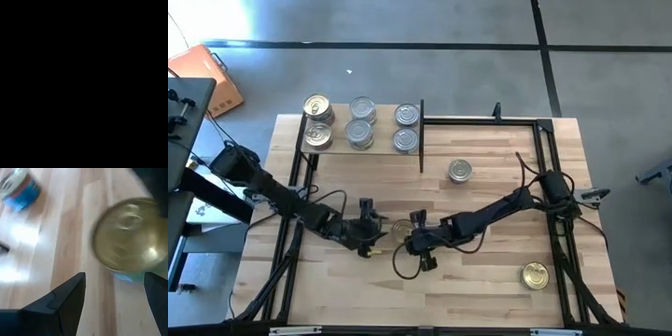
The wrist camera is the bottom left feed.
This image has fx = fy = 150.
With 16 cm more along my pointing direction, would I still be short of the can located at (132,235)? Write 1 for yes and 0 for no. 0
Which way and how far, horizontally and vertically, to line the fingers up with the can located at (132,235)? Jog 2.2 cm right and 1.6 cm up.
